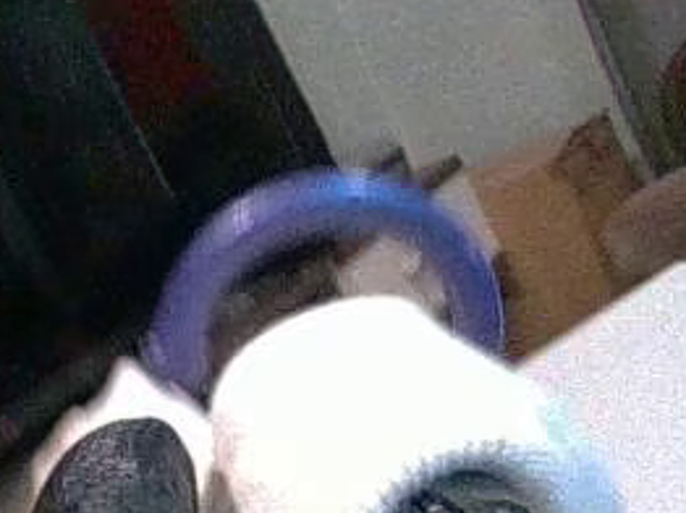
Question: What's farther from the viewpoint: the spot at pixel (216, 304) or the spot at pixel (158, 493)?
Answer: The spot at pixel (216, 304) is the farther one.

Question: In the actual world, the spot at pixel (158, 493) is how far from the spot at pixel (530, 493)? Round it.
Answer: approx 0.03 metres

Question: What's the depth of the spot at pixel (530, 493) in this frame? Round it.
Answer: I'd estimate 0.08 metres.

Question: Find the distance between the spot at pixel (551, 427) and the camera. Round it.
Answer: Roughly 0.09 metres.

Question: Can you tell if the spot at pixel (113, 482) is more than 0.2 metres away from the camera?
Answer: nope

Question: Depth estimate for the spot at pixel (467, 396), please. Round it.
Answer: The camera is 0.09 metres from the spot at pixel (467, 396).

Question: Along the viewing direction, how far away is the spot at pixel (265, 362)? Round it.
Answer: 0.10 metres from the camera.

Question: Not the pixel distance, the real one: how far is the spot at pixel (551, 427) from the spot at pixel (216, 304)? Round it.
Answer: It comes to 0.08 metres.

